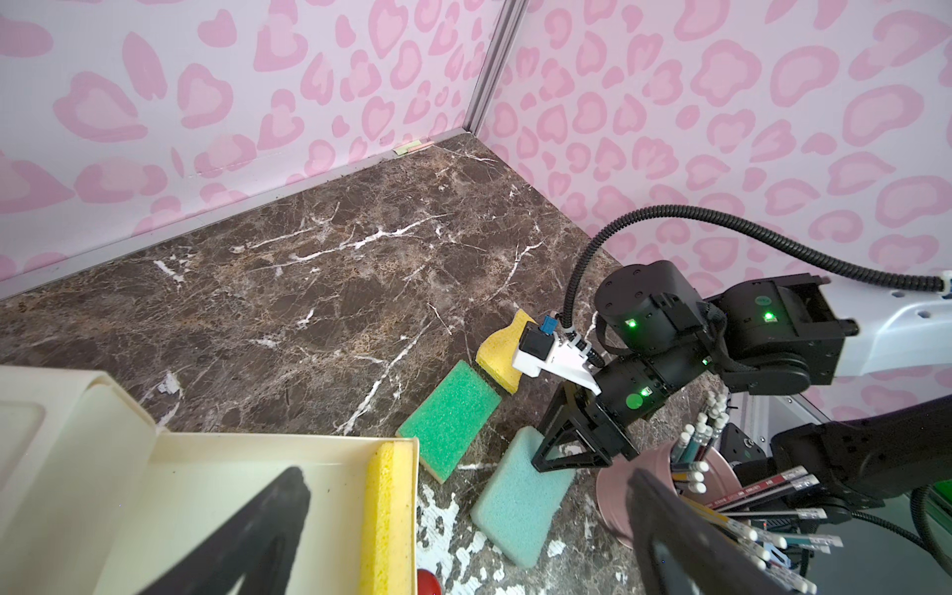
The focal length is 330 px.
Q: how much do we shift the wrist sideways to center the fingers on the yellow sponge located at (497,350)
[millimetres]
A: 42 millimetres to the right
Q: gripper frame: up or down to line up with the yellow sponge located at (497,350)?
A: down
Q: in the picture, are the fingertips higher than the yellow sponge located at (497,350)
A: no
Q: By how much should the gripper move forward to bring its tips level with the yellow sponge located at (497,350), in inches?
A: 11.7 inches
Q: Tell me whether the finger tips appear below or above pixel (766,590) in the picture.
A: above
